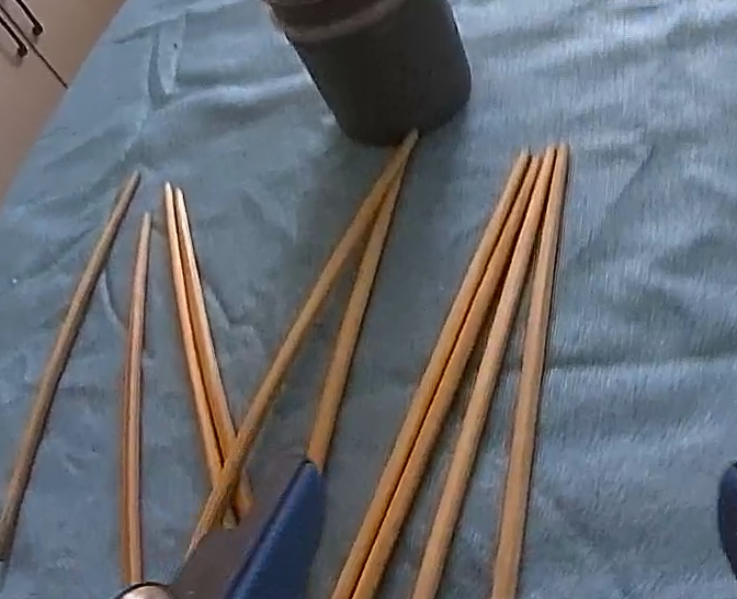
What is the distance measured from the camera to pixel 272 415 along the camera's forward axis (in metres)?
0.281

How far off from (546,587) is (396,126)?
0.217 m

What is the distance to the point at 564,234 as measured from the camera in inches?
10.57

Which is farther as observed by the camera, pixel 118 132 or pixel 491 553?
pixel 118 132

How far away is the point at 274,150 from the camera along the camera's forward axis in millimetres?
365

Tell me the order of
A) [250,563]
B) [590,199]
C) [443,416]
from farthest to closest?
[590,199] → [443,416] → [250,563]

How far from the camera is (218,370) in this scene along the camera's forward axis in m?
0.302

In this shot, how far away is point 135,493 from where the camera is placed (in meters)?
0.286

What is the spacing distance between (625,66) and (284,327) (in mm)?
206

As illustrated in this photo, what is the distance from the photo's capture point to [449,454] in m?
0.241

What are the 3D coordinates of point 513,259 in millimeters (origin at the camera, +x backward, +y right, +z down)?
(-268, 59, -16)

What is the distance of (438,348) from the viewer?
0.851 feet

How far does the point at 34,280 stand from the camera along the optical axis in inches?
15.68

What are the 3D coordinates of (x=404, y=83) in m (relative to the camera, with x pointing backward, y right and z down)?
(-0.297, 0.014, -0.098)

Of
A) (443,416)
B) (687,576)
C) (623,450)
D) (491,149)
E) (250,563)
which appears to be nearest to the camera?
(250,563)

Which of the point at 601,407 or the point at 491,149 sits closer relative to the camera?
the point at 601,407

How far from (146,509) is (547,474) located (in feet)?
0.581

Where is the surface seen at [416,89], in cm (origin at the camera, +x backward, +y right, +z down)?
(-30.2, 2.0, -9.7)

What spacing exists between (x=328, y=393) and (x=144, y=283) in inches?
5.55

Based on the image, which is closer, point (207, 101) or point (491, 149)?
point (491, 149)

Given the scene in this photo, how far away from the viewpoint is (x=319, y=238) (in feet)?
1.048

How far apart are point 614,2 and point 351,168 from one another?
17.0 centimetres

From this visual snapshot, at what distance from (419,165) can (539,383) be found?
129 mm
